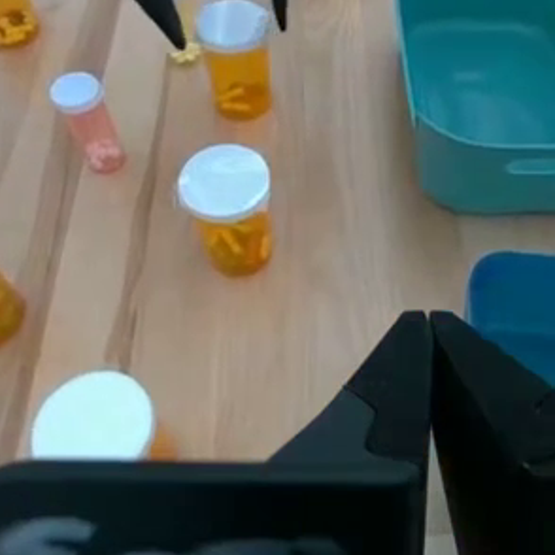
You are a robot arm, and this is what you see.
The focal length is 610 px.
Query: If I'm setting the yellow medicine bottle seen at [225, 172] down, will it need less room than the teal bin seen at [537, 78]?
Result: Yes.
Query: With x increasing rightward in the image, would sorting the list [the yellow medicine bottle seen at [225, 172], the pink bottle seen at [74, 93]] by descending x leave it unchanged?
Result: Yes.
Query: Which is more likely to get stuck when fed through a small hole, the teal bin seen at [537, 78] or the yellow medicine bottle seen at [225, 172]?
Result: The teal bin.
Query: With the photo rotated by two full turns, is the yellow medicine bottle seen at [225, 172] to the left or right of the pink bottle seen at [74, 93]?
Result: Right.
